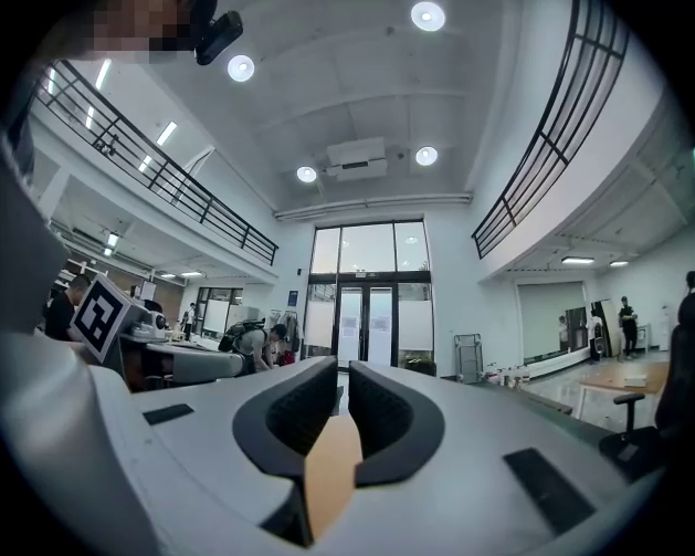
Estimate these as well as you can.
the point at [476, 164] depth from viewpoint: 106.5 in
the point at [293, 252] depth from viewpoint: 185.8 in
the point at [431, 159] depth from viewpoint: 114.5 in
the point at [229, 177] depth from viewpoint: 121.9 in
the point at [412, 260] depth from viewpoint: 161.3 in
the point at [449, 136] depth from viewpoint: 116.2 in
